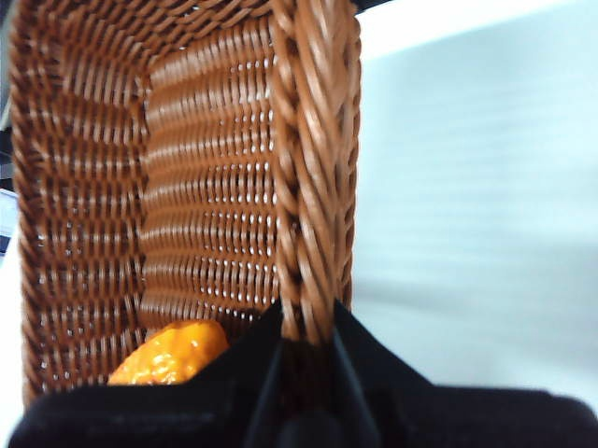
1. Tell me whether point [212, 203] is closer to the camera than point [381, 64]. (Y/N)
Y
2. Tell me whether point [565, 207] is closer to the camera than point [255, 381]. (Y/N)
N
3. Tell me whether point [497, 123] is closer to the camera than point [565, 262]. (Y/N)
N
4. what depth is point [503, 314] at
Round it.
25 centimetres, roughly.
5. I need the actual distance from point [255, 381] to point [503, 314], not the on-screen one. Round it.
I'd say 21 centimetres.
